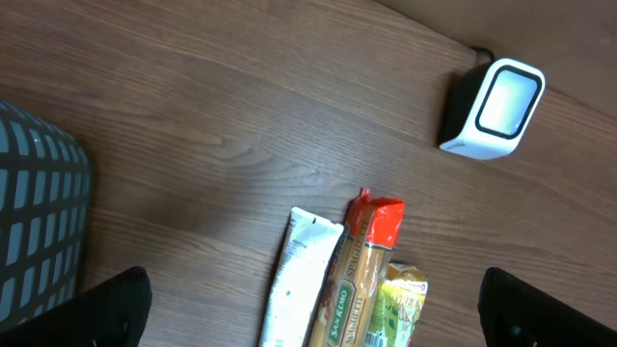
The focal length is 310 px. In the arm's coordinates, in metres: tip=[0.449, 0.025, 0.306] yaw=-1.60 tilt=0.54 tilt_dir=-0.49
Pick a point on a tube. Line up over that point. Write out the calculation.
Tube: pixel (313, 232)
Where the gripper would land: (246, 205)
Error right in the picture ≈ 0.078 m
Error up in the picture ≈ -0.030 m
Picture right, in the arm's axes = (cos(yaw), sin(yaw)) = (cos(-1.60), sin(-1.60)) = (-0.029, -1.000)
Picture up, in the arm's axes = (-sin(yaw), cos(yaw)) = (1.000, -0.029)
Move = error right × picture right + error up × picture up = 0.078 × (-0.029, -1.000) + (-0.030) × (1.000, -0.029) = (-0.032, -0.077) m
Goal = tip + move = (0.449, 0.025) + (-0.032, -0.077) = (0.417, -0.052) m
Distance to move = √((-0.032)² + (-0.077)²) = 0.083 m
Lined up before the move (within 0.02 m)? 0.083 ≥ 0.02, so no
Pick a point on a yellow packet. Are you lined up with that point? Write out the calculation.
Yellow packet: pixel (401, 294)
Where the gripper would land: (246, 205)
Error right in the picture ≈ 0.201 m
Error up in the picture ≈ -0.116 m
Picture right, in the arm's axes = (cos(yaw), sin(yaw)) = (cos(-1.60), sin(-1.60)) = (-0.029, -1.000)
Picture up, in the arm's axes = (-sin(yaw), cos(yaw)) = (1.000, -0.029)
Move = error right × picture right + error up × picture up = 0.201 × (-0.029, -1.000) + (-0.116) × (1.000, -0.029) = (-0.122, -0.198) m
Goal = tip + move = (0.449, 0.025) + (-0.122, -0.198) = (0.327, -0.173) m
Distance to move = √((-0.122)² + (-0.198)²) = 0.233 m
Lined up (within 0.02 m)? 0.233 ≥ 0.02, so no
